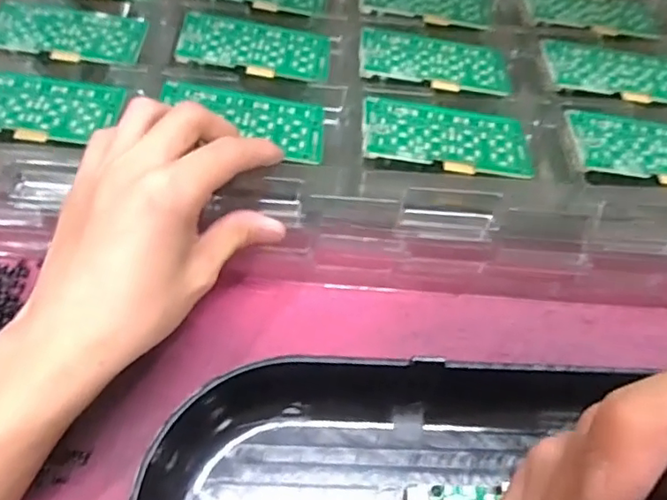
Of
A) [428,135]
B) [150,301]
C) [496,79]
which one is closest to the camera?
[150,301]

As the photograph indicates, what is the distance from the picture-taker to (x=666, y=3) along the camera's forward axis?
0.443 m

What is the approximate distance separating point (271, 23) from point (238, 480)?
28.1 cm

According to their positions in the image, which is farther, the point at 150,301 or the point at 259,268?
the point at 259,268

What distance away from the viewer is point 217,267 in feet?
0.891

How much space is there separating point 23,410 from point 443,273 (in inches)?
9.12

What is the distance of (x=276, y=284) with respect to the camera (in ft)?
1.115

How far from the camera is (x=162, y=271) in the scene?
23.9 cm

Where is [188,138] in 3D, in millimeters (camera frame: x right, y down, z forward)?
(-68, -52, 265)

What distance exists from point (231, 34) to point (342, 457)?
0.262m

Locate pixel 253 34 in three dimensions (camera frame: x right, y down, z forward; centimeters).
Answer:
(-5.2, -14.0, 37.1)

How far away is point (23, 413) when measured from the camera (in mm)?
212

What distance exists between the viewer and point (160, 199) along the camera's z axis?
0.230 m

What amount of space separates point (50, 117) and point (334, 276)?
0.604 feet

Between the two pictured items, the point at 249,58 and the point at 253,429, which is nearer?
the point at 253,429

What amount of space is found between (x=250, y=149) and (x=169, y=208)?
5.7 centimetres

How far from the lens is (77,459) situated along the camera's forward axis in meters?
0.269

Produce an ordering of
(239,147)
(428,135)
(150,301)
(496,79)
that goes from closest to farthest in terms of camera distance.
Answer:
1. (150,301)
2. (239,147)
3. (428,135)
4. (496,79)

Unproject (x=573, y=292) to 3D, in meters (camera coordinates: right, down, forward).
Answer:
(0.139, 0.025, 0.352)

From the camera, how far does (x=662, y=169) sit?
13.20 inches

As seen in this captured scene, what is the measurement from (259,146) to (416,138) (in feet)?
0.323

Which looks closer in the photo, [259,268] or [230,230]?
[230,230]

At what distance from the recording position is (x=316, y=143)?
12.90 inches
